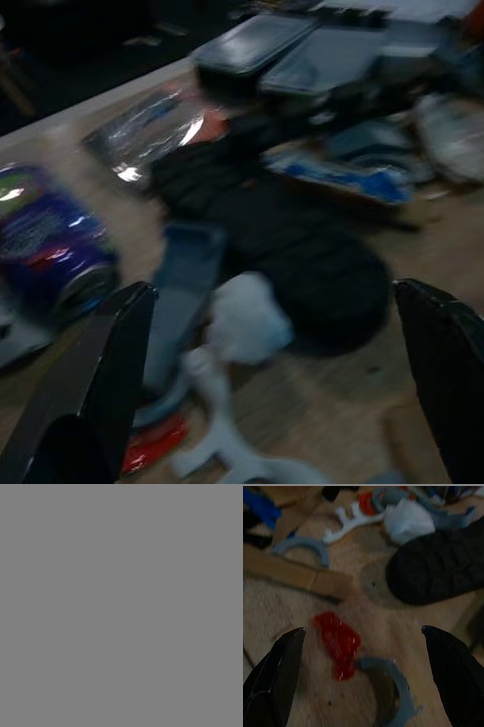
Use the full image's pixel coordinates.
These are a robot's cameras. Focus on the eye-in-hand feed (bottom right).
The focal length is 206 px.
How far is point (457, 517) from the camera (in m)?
0.211
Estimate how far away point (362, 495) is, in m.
0.290
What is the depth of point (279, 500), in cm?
26.2
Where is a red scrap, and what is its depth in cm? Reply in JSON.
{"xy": [336, 641], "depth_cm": 19.5}
